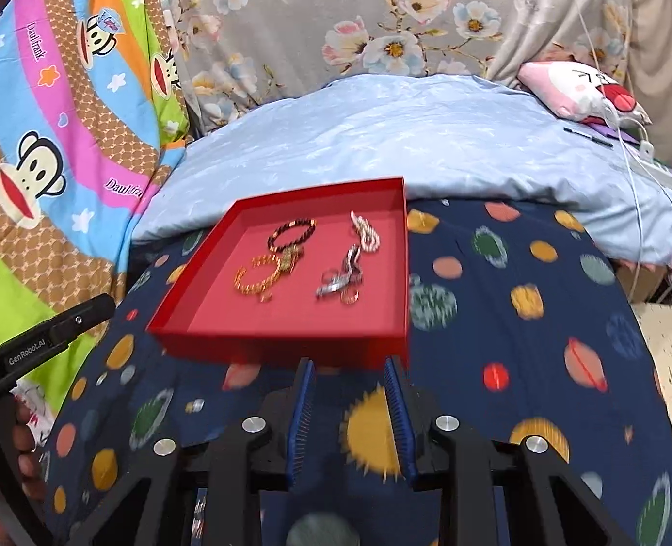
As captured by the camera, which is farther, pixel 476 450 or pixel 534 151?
pixel 534 151

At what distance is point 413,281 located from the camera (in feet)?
0.94

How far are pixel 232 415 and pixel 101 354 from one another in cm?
26.2

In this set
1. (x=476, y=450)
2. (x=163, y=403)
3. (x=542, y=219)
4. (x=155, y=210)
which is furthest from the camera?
(x=155, y=210)

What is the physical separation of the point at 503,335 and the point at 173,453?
0.798 feet

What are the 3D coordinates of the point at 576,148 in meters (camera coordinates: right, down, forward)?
(0.486, -0.270, 0.431)

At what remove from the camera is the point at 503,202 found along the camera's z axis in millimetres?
358

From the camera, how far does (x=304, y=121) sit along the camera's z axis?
2.590 ft

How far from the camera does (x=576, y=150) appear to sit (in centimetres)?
42.2

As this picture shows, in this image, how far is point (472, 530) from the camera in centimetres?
3.7

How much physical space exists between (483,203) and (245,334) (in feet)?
1.09

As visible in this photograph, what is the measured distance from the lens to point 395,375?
102mm

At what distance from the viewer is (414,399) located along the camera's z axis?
86 millimetres

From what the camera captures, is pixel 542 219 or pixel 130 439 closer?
pixel 130 439

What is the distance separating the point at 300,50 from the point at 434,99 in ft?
1.75

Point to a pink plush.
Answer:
(585,88)

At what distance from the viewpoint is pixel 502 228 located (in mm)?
322

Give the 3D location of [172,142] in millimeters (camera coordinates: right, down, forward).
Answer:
(-553, -450, 843)

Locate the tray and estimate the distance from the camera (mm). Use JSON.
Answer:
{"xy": [289, 321], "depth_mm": 286}
